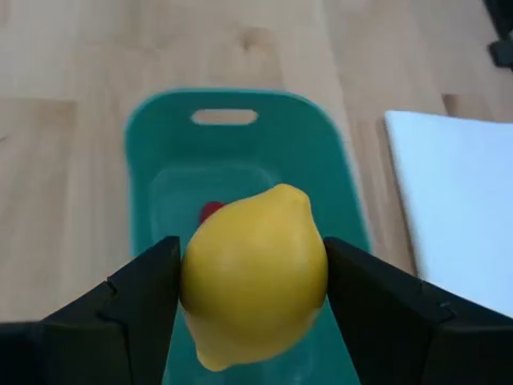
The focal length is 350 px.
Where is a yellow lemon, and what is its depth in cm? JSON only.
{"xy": [254, 263], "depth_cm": 8.2}
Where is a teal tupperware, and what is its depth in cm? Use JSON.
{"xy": [197, 164], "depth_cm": 20.6}
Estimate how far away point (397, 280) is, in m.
0.076
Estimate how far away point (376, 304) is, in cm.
7.7
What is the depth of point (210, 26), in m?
0.258
